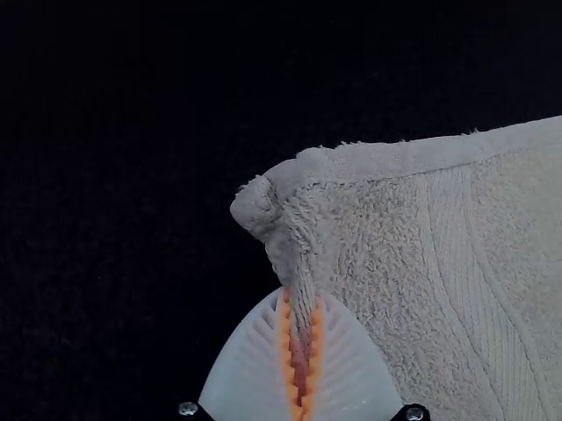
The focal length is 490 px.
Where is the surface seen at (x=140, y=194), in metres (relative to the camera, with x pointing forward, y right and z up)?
(0.142, -0.051, 0.008)

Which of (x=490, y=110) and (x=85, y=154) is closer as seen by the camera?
(x=85, y=154)

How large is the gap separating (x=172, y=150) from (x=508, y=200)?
11.6 centimetres

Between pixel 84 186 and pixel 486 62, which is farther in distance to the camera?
pixel 486 62

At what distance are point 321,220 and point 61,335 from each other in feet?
0.274

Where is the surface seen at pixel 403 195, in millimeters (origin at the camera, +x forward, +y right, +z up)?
(147, 30, 7)

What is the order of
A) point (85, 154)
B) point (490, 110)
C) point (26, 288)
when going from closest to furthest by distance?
point (26, 288) < point (85, 154) < point (490, 110)

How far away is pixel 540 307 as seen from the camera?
0.460 ft

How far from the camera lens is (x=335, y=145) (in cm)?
16.3

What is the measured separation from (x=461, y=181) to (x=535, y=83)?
0.098m

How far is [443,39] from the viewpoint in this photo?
20.4cm

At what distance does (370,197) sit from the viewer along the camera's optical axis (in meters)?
0.144

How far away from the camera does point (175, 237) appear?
139 mm

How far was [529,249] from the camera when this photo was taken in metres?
0.150

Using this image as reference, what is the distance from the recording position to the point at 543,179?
0.544 ft

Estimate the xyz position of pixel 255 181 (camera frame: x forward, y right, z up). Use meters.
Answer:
(0.146, -0.015, 0.011)

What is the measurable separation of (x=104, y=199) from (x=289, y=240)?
0.059 meters

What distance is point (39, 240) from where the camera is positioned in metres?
0.128

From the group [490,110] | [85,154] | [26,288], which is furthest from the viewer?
[490,110]

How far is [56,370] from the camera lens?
0.114 metres

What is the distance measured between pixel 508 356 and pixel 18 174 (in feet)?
0.557

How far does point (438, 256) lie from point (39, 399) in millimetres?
127
